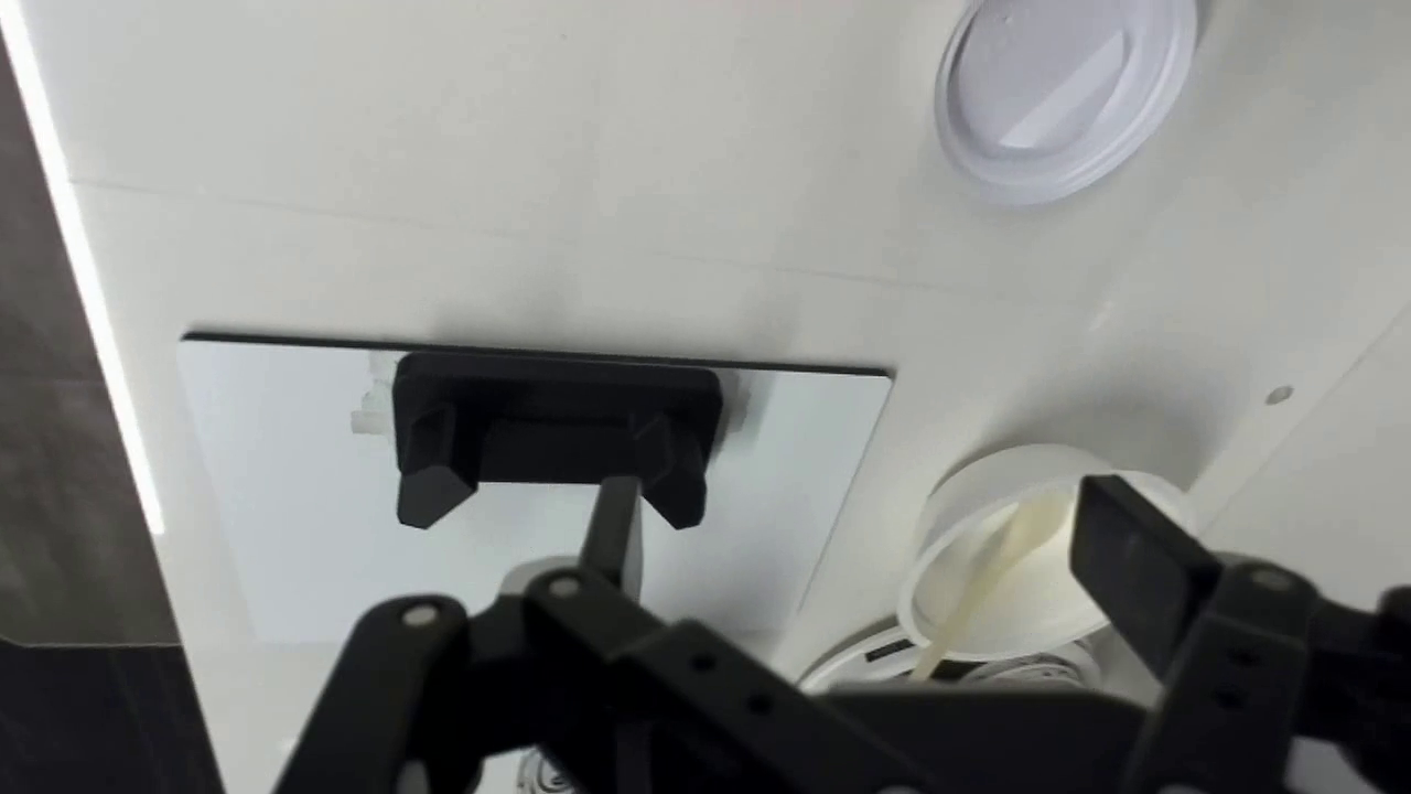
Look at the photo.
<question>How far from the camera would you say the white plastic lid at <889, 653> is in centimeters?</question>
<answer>51.8 cm.</answer>
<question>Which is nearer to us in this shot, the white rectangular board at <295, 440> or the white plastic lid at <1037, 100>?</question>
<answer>The white plastic lid.</answer>
